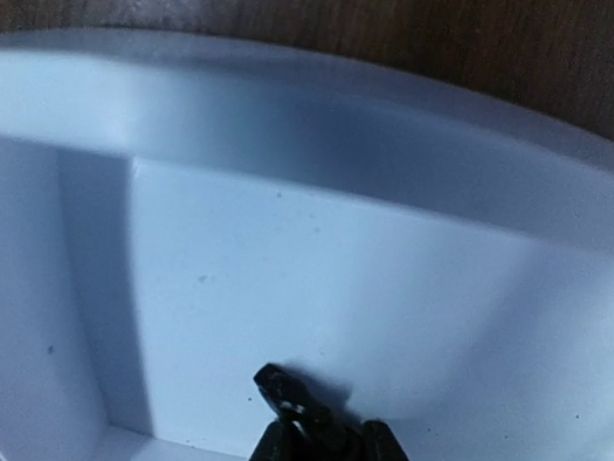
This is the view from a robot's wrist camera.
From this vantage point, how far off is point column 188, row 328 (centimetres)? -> Approximately 8 cm.
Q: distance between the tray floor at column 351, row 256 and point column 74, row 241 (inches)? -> Approximately 2 in.
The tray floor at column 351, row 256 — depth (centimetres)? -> Approximately 7 cm.
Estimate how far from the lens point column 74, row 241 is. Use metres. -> Approximately 0.07 m.
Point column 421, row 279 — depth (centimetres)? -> Approximately 7 cm.
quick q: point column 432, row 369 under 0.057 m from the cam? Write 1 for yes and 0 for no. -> 0
